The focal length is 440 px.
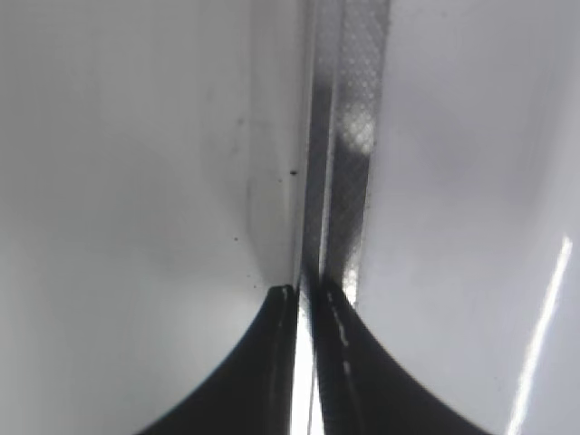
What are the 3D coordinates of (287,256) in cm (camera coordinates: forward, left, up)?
(11.6, 0.1, -1.4)

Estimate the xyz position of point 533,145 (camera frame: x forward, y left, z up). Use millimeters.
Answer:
(106, -57, 14)

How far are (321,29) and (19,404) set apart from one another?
0.132 meters

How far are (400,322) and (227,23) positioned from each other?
8.8cm

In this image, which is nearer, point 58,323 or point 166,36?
point 166,36

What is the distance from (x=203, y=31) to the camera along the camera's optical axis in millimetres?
95

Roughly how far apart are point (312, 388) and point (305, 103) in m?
0.082

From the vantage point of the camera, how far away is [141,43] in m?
0.096

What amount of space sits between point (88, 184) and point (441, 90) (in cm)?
8.4

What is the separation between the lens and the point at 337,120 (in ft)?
0.339

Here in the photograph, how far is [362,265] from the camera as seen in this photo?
116 millimetres

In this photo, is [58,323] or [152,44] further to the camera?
[58,323]

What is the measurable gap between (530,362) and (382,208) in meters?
0.068

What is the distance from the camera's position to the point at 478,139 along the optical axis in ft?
0.345

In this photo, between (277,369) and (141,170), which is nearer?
(277,369)

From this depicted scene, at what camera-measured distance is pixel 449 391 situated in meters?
0.134

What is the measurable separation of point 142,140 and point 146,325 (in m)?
0.051

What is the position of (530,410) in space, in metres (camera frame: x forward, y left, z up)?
(0.138, -0.074, -0.064)

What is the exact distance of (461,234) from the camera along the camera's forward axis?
0.373 ft

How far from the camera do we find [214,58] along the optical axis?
9.7 cm

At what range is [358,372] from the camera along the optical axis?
7.8 centimetres
